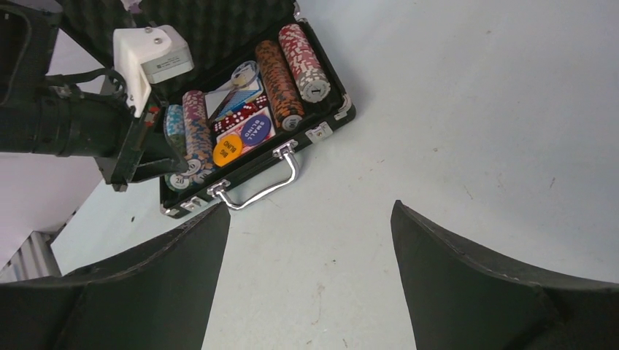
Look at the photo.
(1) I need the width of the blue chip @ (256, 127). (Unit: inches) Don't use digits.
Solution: two inches
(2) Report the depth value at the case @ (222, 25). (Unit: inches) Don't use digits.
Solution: nineteen inches
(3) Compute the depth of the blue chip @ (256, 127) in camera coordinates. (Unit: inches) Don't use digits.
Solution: seventeen inches
